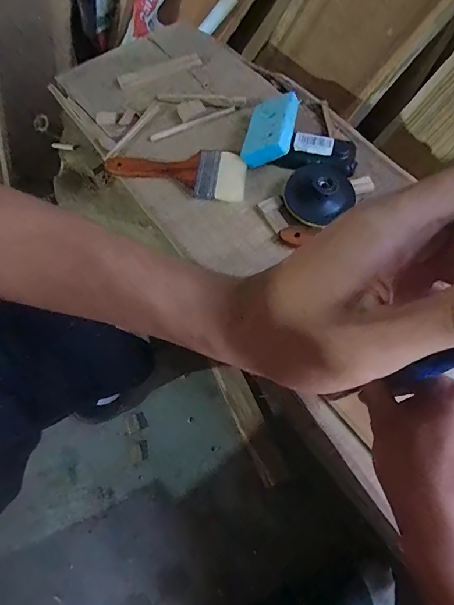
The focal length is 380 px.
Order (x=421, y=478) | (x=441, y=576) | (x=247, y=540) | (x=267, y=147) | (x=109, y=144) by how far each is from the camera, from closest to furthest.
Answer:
(x=441, y=576), (x=421, y=478), (x=267, y=147), (x=109, y=144), (x=247, y=540)

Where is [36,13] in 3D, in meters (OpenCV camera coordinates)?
(-0.363, -0.551, 0.732)

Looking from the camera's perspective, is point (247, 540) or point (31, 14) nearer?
point (247, 540)

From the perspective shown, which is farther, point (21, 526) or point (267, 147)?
point (21, 526)

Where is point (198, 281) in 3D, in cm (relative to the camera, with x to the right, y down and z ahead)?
(-1.4, -1.0, 18.8)

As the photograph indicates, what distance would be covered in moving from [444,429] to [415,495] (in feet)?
0.138

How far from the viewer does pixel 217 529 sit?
60.7cm

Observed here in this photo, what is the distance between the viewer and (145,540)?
23.33 inches

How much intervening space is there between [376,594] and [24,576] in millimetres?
498

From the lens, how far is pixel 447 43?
621 millimetres

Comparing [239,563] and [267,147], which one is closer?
[267,147]

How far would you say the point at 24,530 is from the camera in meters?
0.582

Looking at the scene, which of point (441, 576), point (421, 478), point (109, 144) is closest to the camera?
point (441, 576)

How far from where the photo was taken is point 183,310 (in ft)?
0.594

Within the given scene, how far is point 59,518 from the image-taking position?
1.959ft

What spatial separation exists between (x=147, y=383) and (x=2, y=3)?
71.1cm

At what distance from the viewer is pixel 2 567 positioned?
55.5 cm

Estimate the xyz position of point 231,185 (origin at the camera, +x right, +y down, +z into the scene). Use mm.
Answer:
(6, -149, 488)

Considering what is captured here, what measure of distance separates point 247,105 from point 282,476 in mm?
576

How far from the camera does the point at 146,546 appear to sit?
58.8 centimetres

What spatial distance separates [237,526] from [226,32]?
0.894 meters

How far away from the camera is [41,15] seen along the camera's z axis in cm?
73.6

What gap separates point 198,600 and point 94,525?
0.625 ft
